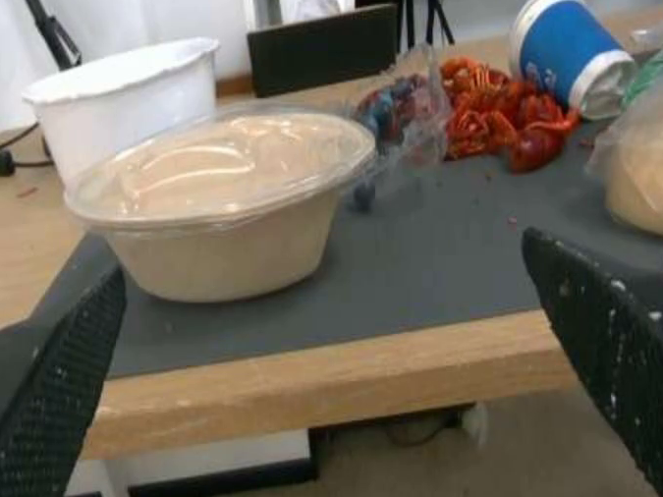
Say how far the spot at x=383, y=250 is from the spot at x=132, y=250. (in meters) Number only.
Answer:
0.172
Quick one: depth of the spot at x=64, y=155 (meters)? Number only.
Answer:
0.482
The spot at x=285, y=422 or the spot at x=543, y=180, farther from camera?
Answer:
spot at x=543, y=180
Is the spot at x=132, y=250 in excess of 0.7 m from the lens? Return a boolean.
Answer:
false
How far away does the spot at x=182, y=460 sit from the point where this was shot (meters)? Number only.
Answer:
1.142
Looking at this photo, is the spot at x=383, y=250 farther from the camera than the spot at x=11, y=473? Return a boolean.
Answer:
true
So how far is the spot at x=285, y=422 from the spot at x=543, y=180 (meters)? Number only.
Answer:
0.269
